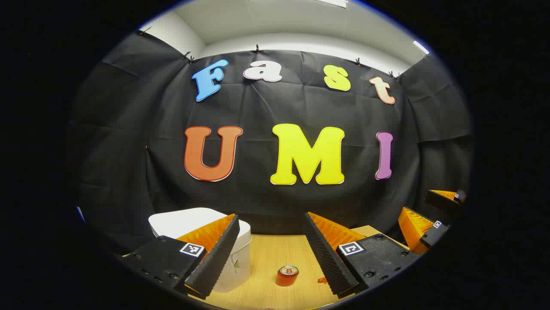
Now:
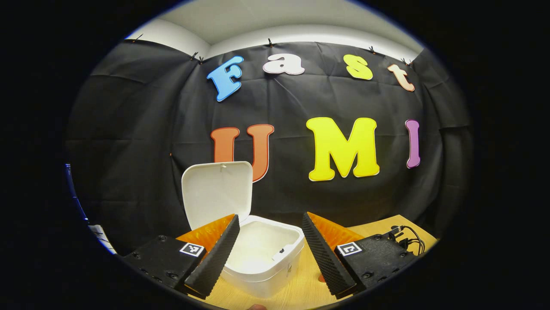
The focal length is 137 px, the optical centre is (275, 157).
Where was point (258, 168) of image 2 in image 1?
[223, 167]
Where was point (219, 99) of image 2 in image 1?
[198, 99]
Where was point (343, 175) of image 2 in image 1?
[305, 181]
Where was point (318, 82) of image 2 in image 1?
[292, 90]
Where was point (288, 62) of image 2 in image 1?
[268, 69]
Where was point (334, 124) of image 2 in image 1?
[300, 131]
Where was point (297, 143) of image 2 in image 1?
[262, 146]
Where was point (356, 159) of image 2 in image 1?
[319, 166]
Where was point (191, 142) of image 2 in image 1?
[166, 137]
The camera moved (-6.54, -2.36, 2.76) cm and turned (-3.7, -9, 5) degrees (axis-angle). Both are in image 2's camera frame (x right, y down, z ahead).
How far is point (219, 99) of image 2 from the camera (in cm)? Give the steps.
Match in image 1: (198, 99)
Lens distortion: too large to triangulate
Estimated depth ≈ 64.8 cm
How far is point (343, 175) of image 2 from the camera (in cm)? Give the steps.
Match in image 1: (305, 181)
Lens distortion: too large to triangulate
Estimated depth ≈ 54.7 cm
